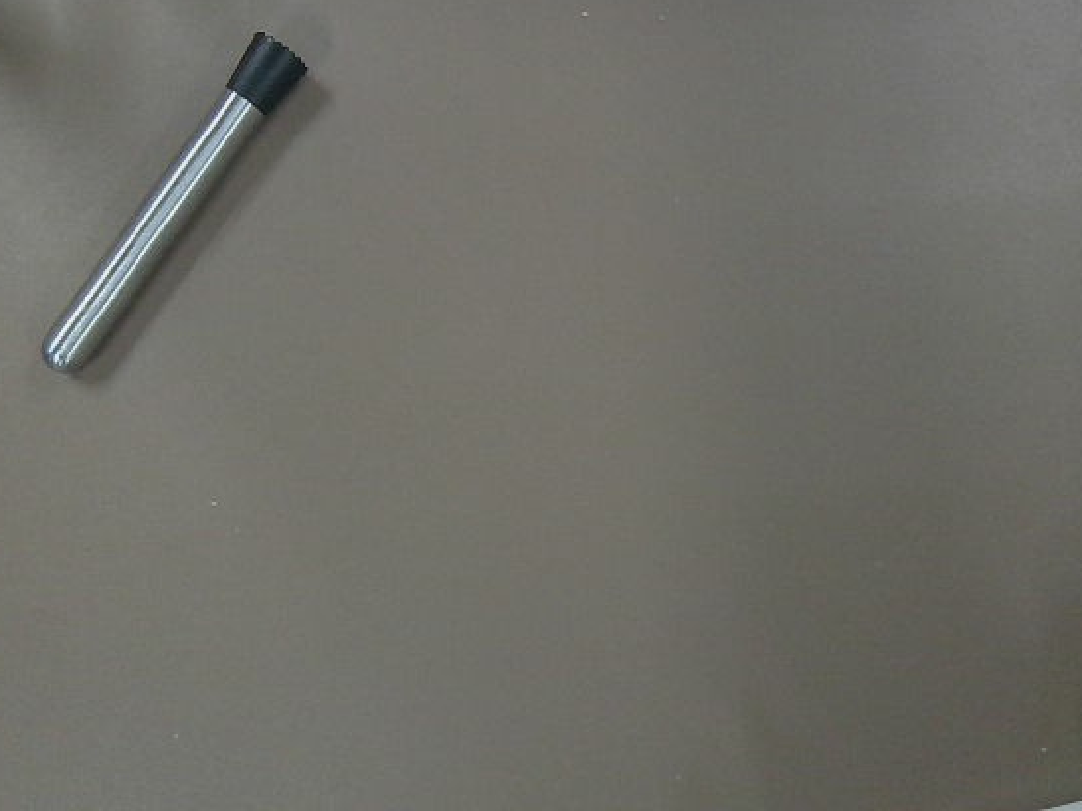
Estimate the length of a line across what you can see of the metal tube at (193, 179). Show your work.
Actual size ≈ 20.8 cm
Opposite edges: (61, 371), (286, 46)
Apparent size = √((286 - 61)² + (371 - 46)²) = 395 px
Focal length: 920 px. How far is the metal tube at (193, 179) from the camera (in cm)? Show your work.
Distance from the camera = focal length × actual size / apparent size = 920 × 20.8 / 395 = 48.4 cm
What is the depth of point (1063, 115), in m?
0.500
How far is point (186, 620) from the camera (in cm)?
47.7
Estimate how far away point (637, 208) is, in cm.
49.9
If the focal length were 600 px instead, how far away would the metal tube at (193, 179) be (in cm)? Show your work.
Distance from the camera = focal length × actual size / apparent size = 600 × 20.8 / 395 = 31.6 cm
